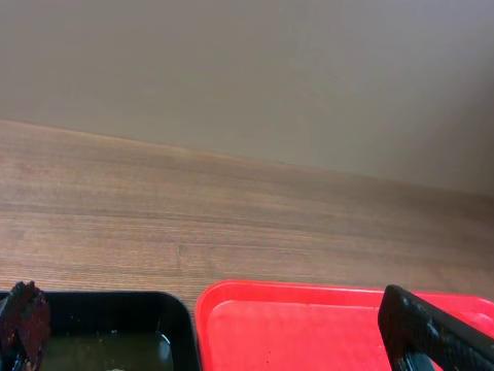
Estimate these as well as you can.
<question>how far till the fingertips are even with the black tray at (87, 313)
Use a full sentence.</question>
<answer>The gripper's remaining advance to be level with the black tray is 11.4 centimetres.</answer>
<question>Looking at the gripper, is the black tray off to its left or its right? Use a full sentence.</question>
<answer>To line up with the black tray, the gripper must shift left.</answer>
<question>Quick one: in the hand's frame, is the black tray up or down from the tool line, and how far? Use a full sentence.</question>
<answer>Aligning the fingers with the black tray, as seen in the wrist camera, takes a vertical move of 12.7 centimetres down.</answer>
